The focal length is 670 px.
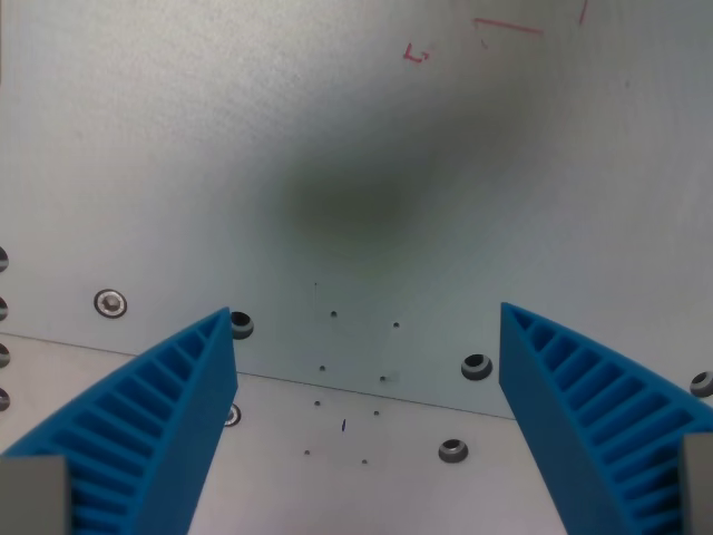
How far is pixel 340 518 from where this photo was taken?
0.500 meters

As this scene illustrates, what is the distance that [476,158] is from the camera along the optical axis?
380mm

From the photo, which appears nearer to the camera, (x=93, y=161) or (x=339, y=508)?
(x=93, y=161)

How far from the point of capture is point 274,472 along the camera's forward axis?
0.480 m

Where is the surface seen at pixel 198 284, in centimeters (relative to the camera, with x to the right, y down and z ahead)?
(-9.7, 0.1, 41.4)

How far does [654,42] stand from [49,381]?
410 mm

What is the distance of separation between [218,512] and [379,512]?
0.382ft

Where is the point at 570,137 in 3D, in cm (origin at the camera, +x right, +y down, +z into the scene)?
(11.7, -8.0, 37.5)

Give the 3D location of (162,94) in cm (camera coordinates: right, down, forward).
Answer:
(-10.4, -10.1, 36.3)

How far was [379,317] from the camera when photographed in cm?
42.5

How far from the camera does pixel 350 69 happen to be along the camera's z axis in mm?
357

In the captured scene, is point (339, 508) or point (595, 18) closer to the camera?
point (595, 18)

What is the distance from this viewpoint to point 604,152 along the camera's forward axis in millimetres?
379

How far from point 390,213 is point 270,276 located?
8.4 centimetres

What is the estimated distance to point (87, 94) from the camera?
363 millimetres

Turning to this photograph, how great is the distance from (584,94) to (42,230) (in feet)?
1.030

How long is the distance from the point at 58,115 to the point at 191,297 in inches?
4.94

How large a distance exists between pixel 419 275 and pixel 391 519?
200 mm

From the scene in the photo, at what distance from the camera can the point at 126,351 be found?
434 mm

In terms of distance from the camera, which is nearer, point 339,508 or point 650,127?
point 650,127

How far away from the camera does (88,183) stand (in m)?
0.385
